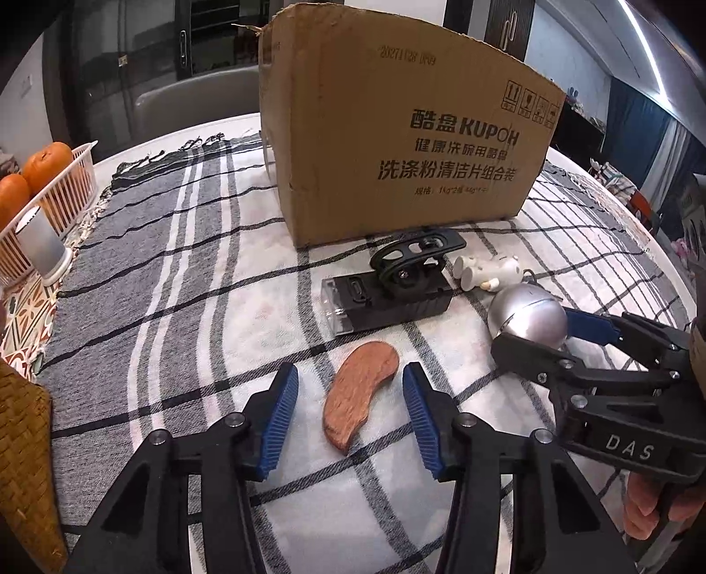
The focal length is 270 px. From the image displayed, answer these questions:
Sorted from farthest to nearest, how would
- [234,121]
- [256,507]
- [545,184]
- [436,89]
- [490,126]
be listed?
[234,121] → [545,184] → [490,126] → [436,89] → [256,507]

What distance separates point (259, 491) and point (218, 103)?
2.091 ft

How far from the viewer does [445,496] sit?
0.093 meters

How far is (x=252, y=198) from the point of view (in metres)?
0.216

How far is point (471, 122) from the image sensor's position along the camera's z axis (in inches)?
5.27

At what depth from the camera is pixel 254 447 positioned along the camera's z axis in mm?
68

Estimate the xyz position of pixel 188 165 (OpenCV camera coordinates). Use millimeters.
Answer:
(-202, -168, 265)

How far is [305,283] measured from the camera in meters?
0.161

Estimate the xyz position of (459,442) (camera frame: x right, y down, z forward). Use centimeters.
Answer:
(3.3, 4.3, 6.9)

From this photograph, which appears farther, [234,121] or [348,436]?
[234,121]

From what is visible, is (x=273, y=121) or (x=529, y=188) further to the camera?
(x=529, y=188)

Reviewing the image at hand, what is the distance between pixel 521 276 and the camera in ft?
0.506

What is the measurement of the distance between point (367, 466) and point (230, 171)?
0.293m

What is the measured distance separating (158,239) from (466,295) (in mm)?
238

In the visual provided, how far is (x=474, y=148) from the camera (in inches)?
5.95

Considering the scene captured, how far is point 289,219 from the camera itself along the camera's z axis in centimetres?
16.4

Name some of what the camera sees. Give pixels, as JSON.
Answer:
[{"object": "small white cup", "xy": [42, 251]}, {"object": "woven wicker basket", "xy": [24, 459]}]

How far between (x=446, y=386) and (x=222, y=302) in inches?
5.23
